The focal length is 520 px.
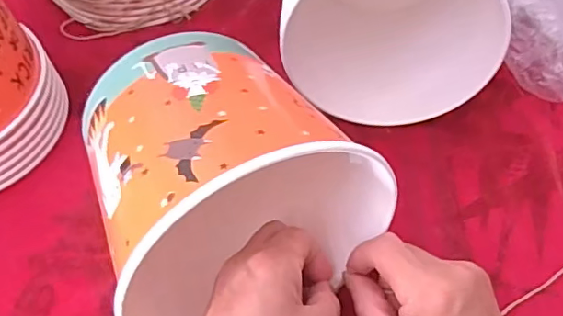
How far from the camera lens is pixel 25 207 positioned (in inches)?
15.97

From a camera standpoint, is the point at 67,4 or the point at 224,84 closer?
the point at 224,84

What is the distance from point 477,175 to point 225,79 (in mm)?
233

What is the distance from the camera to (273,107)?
27.5 centimetres

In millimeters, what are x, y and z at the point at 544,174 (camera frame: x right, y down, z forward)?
(216, 14, 409)

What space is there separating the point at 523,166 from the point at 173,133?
0.294 meters

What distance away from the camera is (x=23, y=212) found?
0.403 m

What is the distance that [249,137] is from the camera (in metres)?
0.250

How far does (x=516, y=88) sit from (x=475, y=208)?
139 millimetres

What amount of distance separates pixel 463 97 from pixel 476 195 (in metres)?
0.080

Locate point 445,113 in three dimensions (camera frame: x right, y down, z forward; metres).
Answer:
(0.139, -0.038, 0.432)

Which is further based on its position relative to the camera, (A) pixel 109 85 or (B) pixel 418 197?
(B) pixel 418 197

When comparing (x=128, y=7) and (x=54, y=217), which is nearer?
(x=54, y=217)

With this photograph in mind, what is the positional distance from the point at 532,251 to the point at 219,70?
0.262 metres

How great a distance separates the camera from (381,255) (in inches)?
11.83

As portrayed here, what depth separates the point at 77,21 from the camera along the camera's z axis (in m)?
0.533

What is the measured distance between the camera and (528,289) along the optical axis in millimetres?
355

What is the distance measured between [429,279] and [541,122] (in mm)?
239

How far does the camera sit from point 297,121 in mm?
268

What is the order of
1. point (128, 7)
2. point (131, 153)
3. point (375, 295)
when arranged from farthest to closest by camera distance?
point (128, 7)
point (375, 295)
point (131, 153)

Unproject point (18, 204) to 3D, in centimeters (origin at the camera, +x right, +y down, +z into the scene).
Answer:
(-19.0, 3.5, 40.8)

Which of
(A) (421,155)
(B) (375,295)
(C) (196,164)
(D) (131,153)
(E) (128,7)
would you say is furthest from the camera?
(E) (128,7)

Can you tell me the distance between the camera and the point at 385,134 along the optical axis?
441 millimetres
